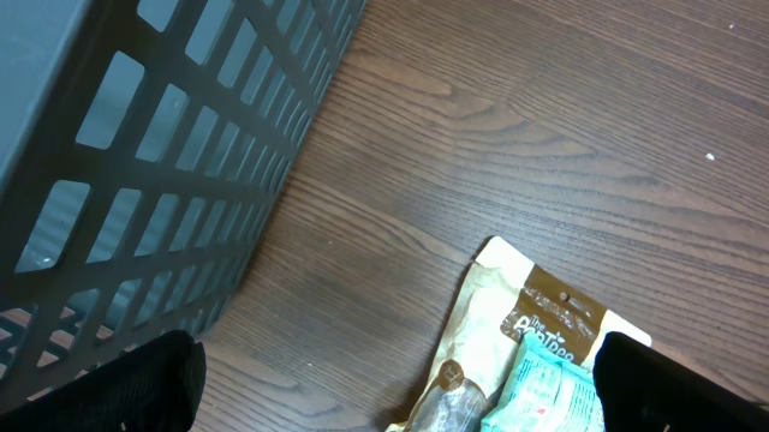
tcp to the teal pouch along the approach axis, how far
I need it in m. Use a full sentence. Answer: Looking down the gripper's axis, the fingertips are behind the teal pouch by 0.121 m.
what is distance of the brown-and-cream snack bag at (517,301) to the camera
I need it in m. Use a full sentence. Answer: The brown-and-cream snack bag appears at a camera distance of 0.309 m.
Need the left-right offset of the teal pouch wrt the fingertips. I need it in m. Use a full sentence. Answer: Taken left-right from the claw, the teal pouch is located 0.117 m right.
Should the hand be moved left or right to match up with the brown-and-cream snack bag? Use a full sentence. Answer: In this image, the brown-and-cream snack bag sits on the gripper's right.
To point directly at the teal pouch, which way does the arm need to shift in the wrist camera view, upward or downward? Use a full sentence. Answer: In the camera picture, the jaws need to travel toward the teal pouch by going down.
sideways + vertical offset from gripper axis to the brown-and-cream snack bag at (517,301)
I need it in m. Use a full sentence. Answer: Aligning the claw with the brown-and-cream snack bag at (517,301) in the gripper's own frame takes 0.104 m right and 0.124 m down.
